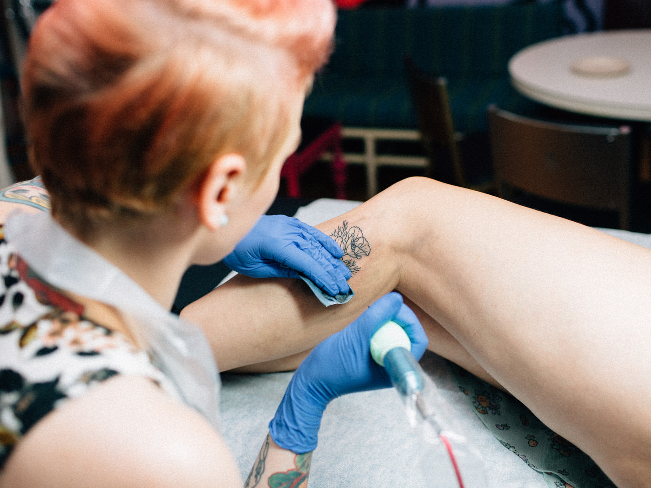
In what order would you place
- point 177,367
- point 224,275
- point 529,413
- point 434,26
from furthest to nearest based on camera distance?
point 434,26
point 224,275
point 529,413
point 177,367

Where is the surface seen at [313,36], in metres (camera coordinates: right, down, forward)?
(-0.01, -0.18, 0.50)

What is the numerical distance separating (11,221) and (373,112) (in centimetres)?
227

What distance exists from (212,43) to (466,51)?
279 centimetres

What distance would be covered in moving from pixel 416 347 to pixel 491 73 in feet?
8.50

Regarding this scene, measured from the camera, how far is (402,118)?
8.68 feet

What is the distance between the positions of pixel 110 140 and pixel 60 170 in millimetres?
70

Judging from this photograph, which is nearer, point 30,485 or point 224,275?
point 30,485

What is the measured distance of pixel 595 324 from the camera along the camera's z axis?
2.32ft

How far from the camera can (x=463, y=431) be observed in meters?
0.55

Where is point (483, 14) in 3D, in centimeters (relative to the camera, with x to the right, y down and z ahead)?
(79, -115, 284)

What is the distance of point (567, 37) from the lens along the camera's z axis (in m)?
2.53

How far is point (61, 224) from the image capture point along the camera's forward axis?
1.75 ft

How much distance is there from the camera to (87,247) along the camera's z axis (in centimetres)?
52

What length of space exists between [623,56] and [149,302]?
224 cm

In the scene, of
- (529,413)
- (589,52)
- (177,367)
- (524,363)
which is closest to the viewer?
(177,367)

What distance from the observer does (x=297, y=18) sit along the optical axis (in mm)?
482

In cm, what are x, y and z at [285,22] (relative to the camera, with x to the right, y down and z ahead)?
(-3, -18, 47)

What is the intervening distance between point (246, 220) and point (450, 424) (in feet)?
0.91

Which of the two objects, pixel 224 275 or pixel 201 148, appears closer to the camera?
pixel 201 148

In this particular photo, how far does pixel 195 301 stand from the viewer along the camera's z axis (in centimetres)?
102

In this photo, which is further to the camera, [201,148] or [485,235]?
[485,235]

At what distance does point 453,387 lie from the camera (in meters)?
0.95
